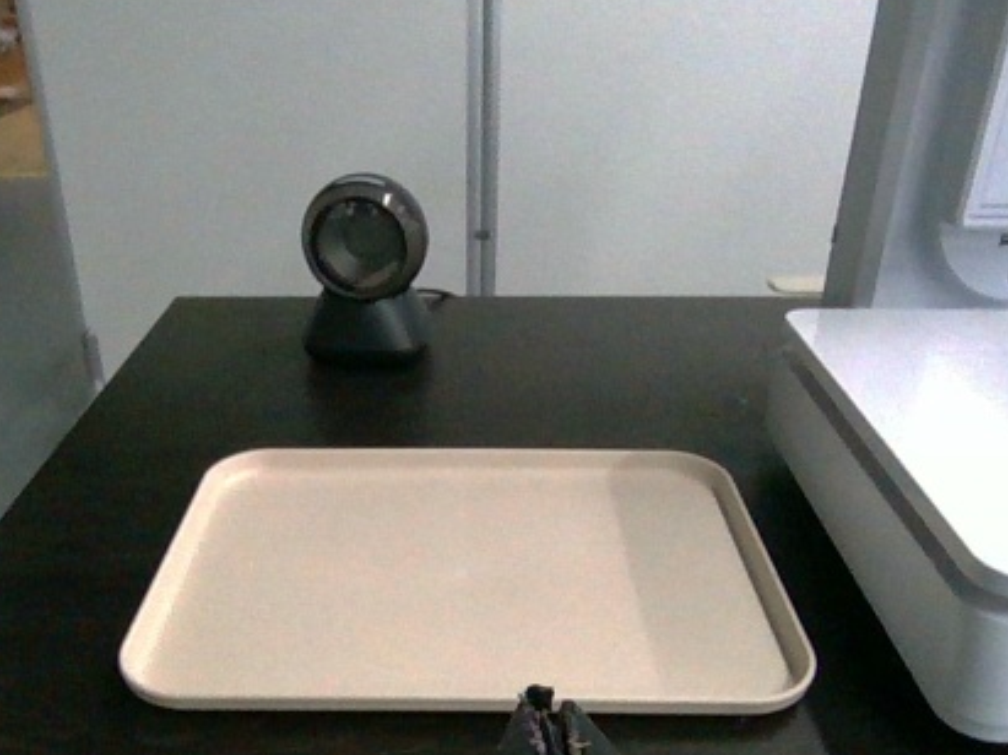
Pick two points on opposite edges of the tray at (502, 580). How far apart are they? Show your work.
Actual size ~ 30.4 cm
Opposite edges: (156, 577), (779, 583)
Size in the image = sqrt((779 - 156)**2 + (583 - 577)**2) = 623 px
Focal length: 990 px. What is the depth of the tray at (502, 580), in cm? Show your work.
Depth = focal length * actual size / size in the image = 990 * 30.4 / 623 = 48.3 cm
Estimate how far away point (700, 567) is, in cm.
50.1
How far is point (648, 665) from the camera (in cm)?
43.7
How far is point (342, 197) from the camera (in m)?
0.699
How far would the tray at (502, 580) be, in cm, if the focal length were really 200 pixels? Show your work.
Depth = focal length * actual size / size in the image = 200 * 30.4 / 623 = 9.8 cm
